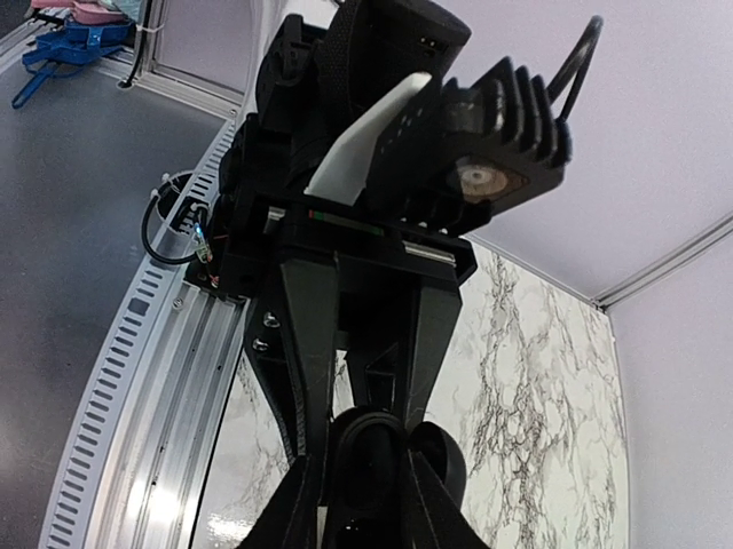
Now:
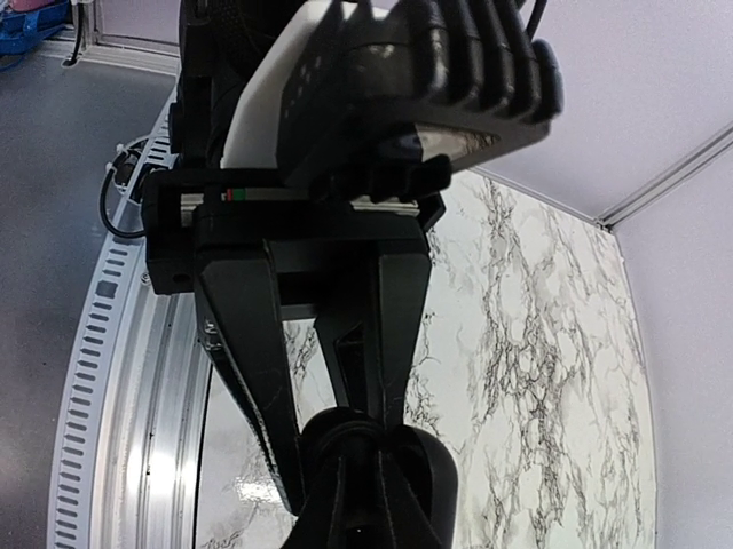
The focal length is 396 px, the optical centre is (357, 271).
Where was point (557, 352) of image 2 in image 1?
[543, 420]
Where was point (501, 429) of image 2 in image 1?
[485, 485]
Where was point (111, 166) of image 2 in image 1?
[156, 192]
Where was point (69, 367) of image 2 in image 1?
[92, 372]
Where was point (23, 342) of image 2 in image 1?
[50, 340]
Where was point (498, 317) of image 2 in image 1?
[492, 382]
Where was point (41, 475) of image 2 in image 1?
[48, 468]
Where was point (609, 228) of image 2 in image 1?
[604, 308]
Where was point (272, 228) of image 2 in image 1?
moved
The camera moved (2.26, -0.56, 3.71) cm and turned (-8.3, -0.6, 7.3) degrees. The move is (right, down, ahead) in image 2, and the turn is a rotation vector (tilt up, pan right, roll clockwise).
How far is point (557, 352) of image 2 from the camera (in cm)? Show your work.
Same point in image 1: (543, 420)
Lens distortion: too large to triangulate
Depth ~ 49.3 cm
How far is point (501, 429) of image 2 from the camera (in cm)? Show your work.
Same point in image 1: (485, 485)
Lens distortion: too large to triangulate
Depth ~ 40.8 cm
